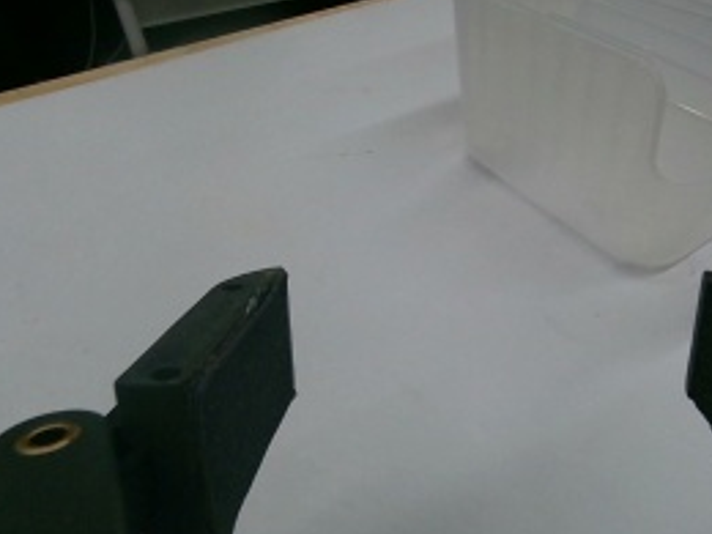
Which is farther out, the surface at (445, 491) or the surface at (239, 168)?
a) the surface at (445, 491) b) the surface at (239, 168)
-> b
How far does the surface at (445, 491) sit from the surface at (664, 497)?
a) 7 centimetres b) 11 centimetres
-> a
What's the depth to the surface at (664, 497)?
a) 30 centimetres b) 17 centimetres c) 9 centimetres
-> b
